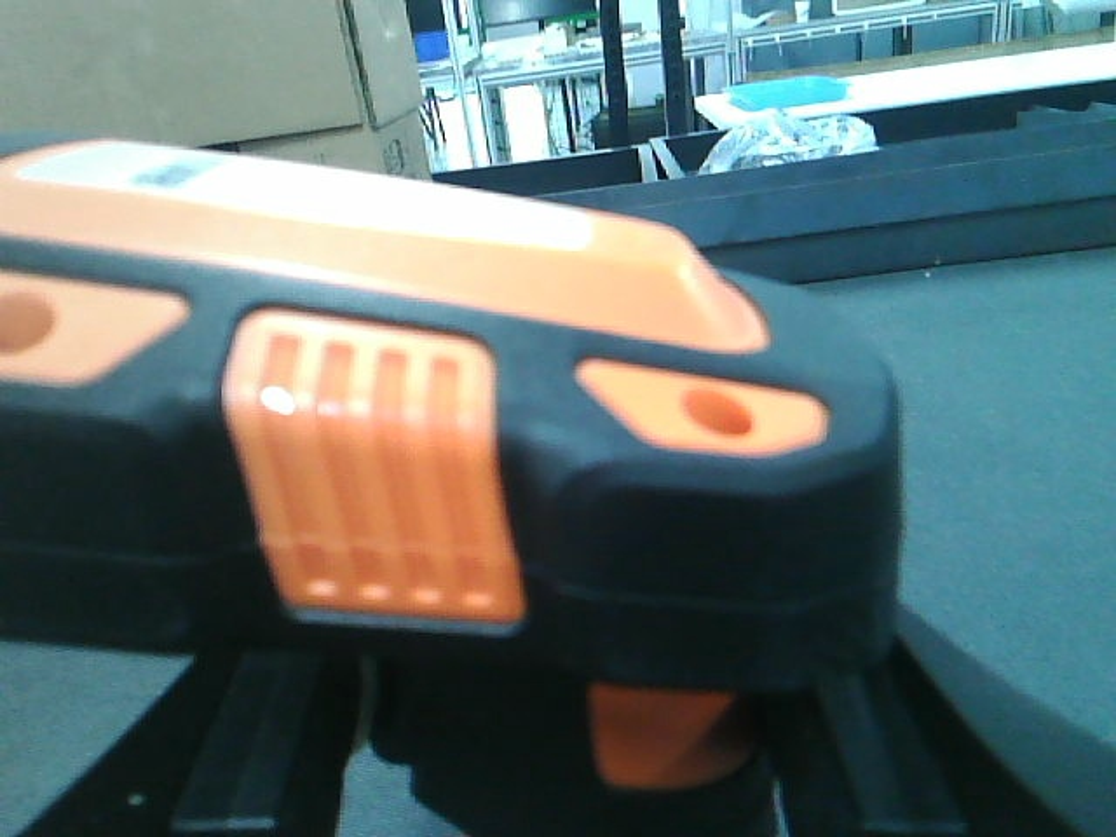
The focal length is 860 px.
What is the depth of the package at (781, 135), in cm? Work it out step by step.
Actual size ≈ 24.8 cm
Endpoints: (715, 145), (867, 123)
Size in the image = √((867 - 715)² + (145 - 123)²) = 154 px
Depth = focal length × actual size / size in the image = 860 × 24.8 / 154 = 138.5 cm
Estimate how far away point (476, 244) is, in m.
0.077
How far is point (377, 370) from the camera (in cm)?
6.5
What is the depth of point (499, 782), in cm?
9.8
